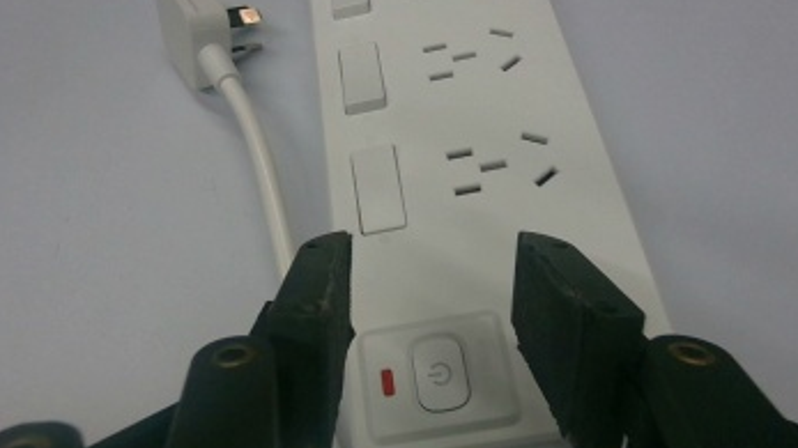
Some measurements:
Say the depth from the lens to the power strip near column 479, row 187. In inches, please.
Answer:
It's 5.8in away.
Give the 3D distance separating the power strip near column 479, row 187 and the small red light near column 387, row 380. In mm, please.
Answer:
Approximately 61mm.
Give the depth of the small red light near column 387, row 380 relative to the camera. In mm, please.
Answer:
Roughly 128mm from the viewpoint.
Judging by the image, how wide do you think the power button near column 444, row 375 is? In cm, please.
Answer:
Roughly 1.3cm.
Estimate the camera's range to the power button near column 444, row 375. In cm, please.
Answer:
Maybe 12.6cm.
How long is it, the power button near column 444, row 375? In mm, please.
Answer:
around 19mm
